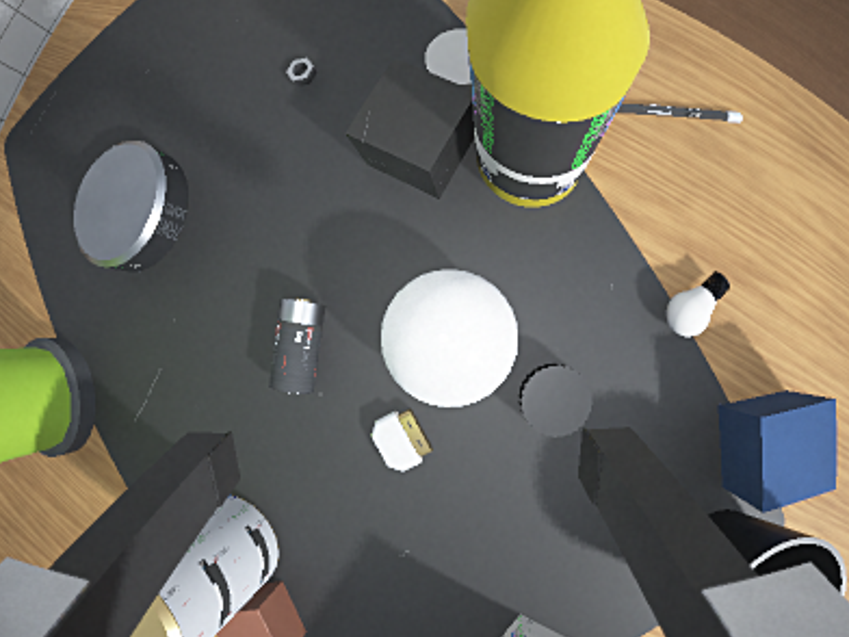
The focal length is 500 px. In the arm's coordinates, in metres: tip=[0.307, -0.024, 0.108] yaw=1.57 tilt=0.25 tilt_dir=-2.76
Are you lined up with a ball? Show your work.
Ball: pixel (449, 339)
Spot straight below the gripper: (441, 405)
Offset right in the picture ~ 0.006 m
Offset up in the picture ~ 0.031 m
Picture right, in the arm's axes = (cos(yaw), sin(yaw)) = (cos(1.57), sin(1.57)) = (0.001, 1.000)
Picture up, in the arm's axes = (-sin(yaw), cos(yaw)) = (-1.000, 0.001)
Move = offset right * picture right + offset up * picture up = 0.006 * (0.001, 1.000) + 0.031 * (-1.000, 0.001) = (-0.031, 0.006) m
Target = tip + move = (0.307, -0.024) + (-0.031, 0.006) = (0.276, -0.018) m
Distance to move = sqrt((-0.031)**2 + 0.006**2) = 0.032 m
Lined up (within 0.02 m)? 0.032 >= 0.02, so no
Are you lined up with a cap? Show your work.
Cap: pixel (555, 399)
Spot straight below the gripper: (441, 405)
Offset right in the picture ~ 0.057 m
Offset up in the picture ~ -0.002 m
Picture right, in the arm's axes = (cos(yaw), sin(yaw)) = (cos(1.57), sin(1.57)) = (0.001, 1.000)
Picture up, in the arm's axes = (-sin(yaw), cos(yaw)) = (-1.000, 0.001)
Move = offset right * picture right + offset up * picture up = 0.057 * (0.001, 1.000) + (-0.002) * (-1.000, 0.001) = (0.002, 0.057) m
Target = tip + move = (0.307, -0.024) + (0.002, 0.057) = (0.309, 0.033) m
Distance to move = sqrt(0.002**2 + 0.057**2) = 0.057 m
Lined up (within 0.02 m)? 0.057 >= 0.02, so no
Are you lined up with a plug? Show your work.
Plug: pixel (401, 440)
Spot straight below the gripper: (441, 405)
Offset right in the picture ~ -0.025 m
Offset up in the picture ~ -0.024 m
Picture right, in the arm's axes = (cos(yaw), sin(yaw)) = (cos(1.57), sin(1.57)) = (0.001, 1.000)
Picture up, in the arm's axes = (-sin(yaw), cos(yaw)) = (-1.000, 0.001)
Move = offset right * picture right + offset up * picture up = -0.025 * (0.001, 1.000) + (-0.024) * (-1.000, 0.001) = (0.024, -0.025) m
Target = tip + move = (0.307, -0.024) + (0.024, -0.025) = (0.331, -0.049) m
Distance to move = sqrt(0.024**2 + (-0.025)**2) = 0.035 m
Lined up (within 0.02 m)? 0.035 >= 0.02, so no
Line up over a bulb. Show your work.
Bulb: pixel (696, 306)
Spot straight below the gripper: (441, 405)
Offset right in the picture ~ 0.134 m
Offset up in the picture ~ 0.046 m
Picture right, in the arm's axes = (cos(yaw), sin(yaw)) = (cos(1.57), sin(1.57)) = (0.001, 1.000)
Picture up, in the arm's axes = (-sin(yaw), cos(yaw)) = (-1.000, 0.001)
Move = offset right * picture right + offset up * picture up = 0.134 * (0.001, 1.000) + 0.046 * (-1.000, 0.001) = (-0.046, 0.134) m
Target = tip + move = (0.307, -0.024) + (-0.046, 0.134) = (0.261, 0.110) m
Distance to move = sqrt((-0.046)**2 + 0.134**2) = 0.142 m
Lined up to begin with (within 0.02 m)? 0.142 >= 0.02, so no
